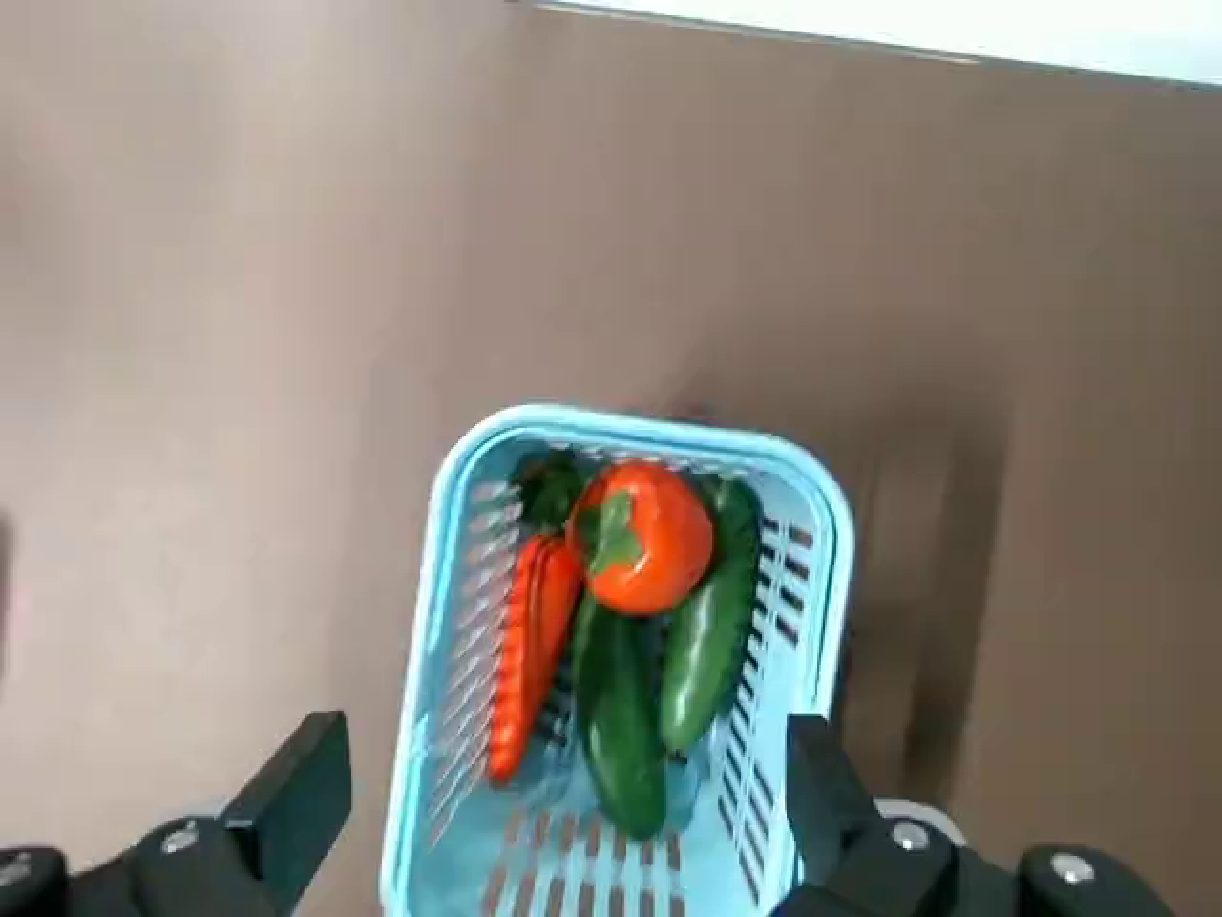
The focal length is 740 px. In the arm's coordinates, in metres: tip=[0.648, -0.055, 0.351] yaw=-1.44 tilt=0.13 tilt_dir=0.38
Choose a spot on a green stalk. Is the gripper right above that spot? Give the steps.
Green stalk: pixel (611, 533)
Spot straight below the gripper: (615, 563)
Offset right in the picture ≈ -0.002 m
Offset up in the picture ≈ 0.016 m
Picture right, in the arm's axes = (cos(yaw), sin(yaw)) = (cos(-1.44), sin(-1.44)) = (0.130, -0.991)
Picture up, in the arm's axes = (-sin(yaw), cos(yaw)) = (0.991, 0.130)
Move = offset right × picture right + offset up × picture up = -0.002 × (0.130, -0.991) + 0.016 × (0.991, 0.130) = (0.016, 0.004) m
Target = tip + move = (0.648, -0.055) + (0.016, 0.004) = (0.664, -0.051) m
Distance to move = √(0.016² + 0.004²) = 0.016 m
Lined up (within 0.02 m)? 0.016 < 0.02, so yes
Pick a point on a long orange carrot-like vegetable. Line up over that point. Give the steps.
Long orange carrot-like vegetable: pixel (526, 650)
Spot straight below the gripper: (615, 563)
Offset right in the picture ≈ -0.058 m
Offset up in the picture ≈ -0.060 m
Picture right, in the arm's axes = (cos(yaw), sin(yaw)) = (cos(-1.44), sin(-1.44)) = (0.130, -0.991)
Picture up, in the arm's axes = (-sin(yaw), cos(yaw)) = (0.991, 0.130)
Move = offset right × picture right + offset up × picture up = -0.058 × (0.130, -0.991) + (-0.060) × (0.991, 0.130) = (-0.067, 0.050) m
Target = tip + move = (0.648, -0.055) + (-0.067, 0.050) = (0.581, -0.005) m
Distance to move = √((-0.067)² + 0.050²) = 0.084 m
Already lined up (within 0.02 m)? 0.084 ≥ 0.02, so no
